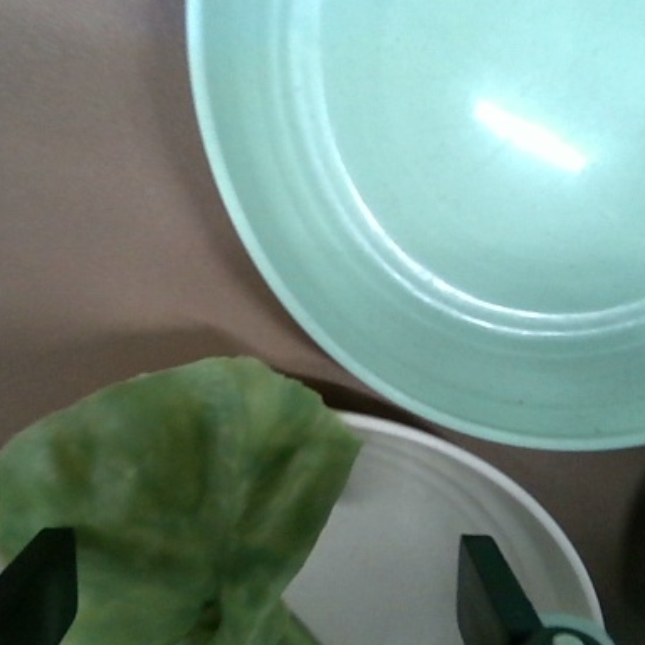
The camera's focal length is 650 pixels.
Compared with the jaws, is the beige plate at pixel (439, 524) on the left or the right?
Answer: Right
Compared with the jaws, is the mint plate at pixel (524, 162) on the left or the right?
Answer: Right
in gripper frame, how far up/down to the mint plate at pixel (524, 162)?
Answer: Up: 10.2 centimeters
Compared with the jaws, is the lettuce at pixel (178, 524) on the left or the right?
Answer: Left
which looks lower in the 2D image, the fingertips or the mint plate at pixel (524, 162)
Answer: The fingertips
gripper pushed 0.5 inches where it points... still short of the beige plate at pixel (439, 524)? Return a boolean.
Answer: True
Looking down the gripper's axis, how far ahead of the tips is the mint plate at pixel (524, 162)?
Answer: 1.1 centimeters
